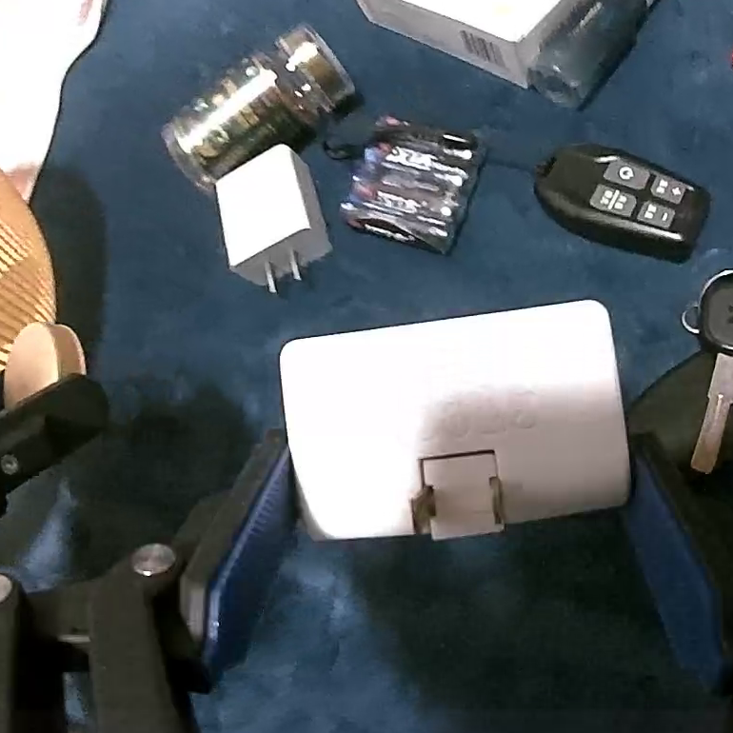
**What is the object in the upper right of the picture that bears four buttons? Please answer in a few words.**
A black key fob

**When you look at this photo, can you tell me which of the two, the thing at x=456, y=415 or the jar at x=258, y=106, is positioned farther away from the camera that took it?**
The jar lies farther out.

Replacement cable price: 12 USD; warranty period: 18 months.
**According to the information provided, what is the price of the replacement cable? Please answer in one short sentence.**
The replacement cable costs 12 USD.

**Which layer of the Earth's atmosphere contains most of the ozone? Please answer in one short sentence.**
Most of the ozone is contained in the stratosphere.

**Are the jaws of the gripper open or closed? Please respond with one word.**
Open

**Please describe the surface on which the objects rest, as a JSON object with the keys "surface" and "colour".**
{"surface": "cloth", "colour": "blue"}

**Report the depth value at the remote fob at x=619, y=201. Answer in centimetres.**
20.1 centimetres from the camera.

